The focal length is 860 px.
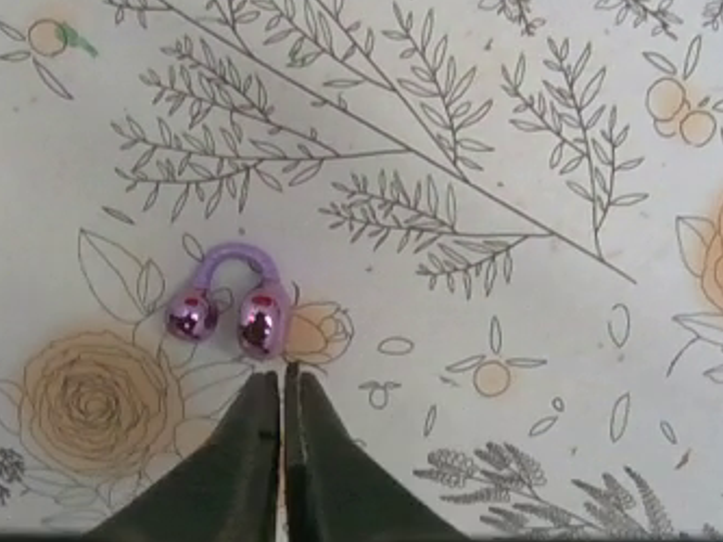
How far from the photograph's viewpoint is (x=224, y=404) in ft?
0.691

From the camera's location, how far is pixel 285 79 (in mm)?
192

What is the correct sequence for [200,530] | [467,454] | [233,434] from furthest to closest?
1. [467,454]
2. [233,434]
3. [200,530]

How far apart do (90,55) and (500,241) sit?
10.4cm

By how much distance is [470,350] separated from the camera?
213 millimetres

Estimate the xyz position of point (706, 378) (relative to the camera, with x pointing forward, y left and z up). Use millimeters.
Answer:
(220, -86, -27)

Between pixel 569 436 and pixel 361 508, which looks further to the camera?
pixel 569 436

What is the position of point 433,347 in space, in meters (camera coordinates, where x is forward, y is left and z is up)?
(0.212, -0.017, -0.019)

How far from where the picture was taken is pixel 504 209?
20.5 centimetres

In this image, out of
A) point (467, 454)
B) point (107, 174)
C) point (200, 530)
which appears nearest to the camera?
point (200, 530)

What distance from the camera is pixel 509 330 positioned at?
0.212 meters

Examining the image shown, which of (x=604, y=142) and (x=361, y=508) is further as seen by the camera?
(x=604, y=142)

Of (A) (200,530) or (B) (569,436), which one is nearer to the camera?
(A) (200,530)

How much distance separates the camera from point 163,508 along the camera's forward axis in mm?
85

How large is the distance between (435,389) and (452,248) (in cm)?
3.6

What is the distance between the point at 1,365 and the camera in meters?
0.203

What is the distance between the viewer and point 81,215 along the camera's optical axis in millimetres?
196

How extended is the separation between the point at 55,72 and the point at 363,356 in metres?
0.098

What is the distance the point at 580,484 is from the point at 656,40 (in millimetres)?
111

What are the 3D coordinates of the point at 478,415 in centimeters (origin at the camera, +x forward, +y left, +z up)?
(21.7, -2.9, -3.6)

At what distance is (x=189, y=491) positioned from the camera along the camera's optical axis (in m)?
0.090

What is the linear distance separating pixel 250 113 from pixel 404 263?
51mm

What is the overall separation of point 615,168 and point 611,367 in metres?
0.050
